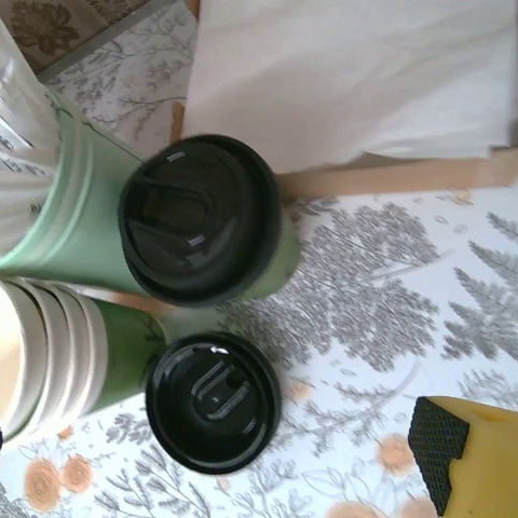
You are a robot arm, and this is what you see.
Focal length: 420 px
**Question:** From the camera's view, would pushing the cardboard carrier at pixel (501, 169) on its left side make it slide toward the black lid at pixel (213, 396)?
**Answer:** no

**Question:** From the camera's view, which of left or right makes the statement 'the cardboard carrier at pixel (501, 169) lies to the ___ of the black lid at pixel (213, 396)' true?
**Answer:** right

